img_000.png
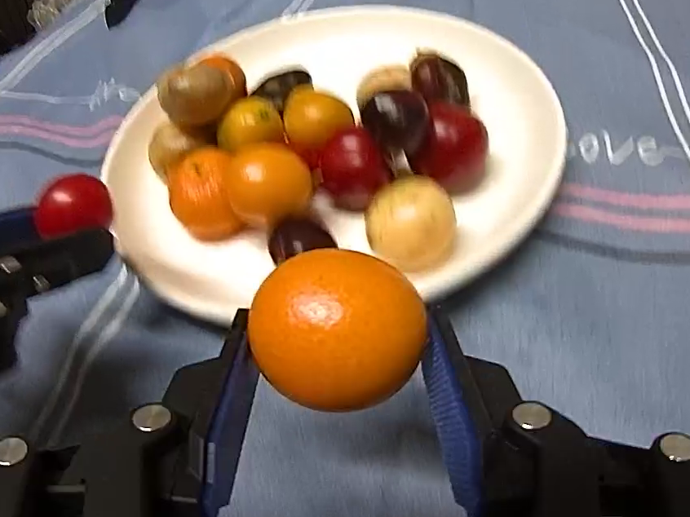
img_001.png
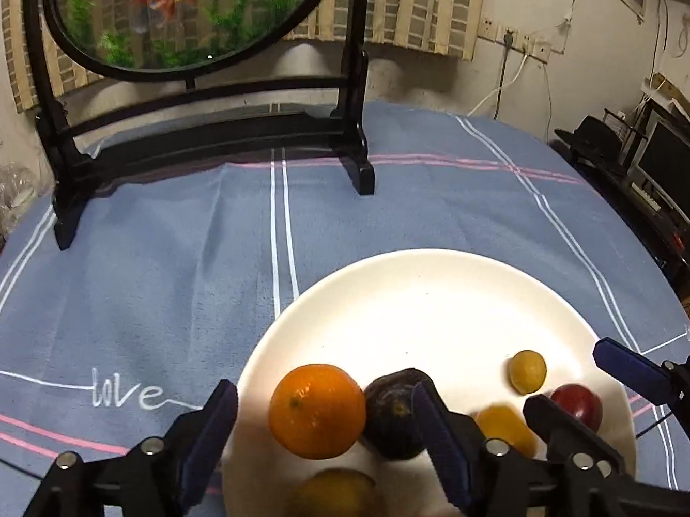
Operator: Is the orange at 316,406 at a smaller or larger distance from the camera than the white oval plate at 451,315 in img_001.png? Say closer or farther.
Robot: closer
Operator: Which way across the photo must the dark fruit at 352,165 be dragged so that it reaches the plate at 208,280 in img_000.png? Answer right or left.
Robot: left
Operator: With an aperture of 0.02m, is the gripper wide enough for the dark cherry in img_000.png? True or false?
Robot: false
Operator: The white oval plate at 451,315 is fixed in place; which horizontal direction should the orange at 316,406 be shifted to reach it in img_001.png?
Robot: right
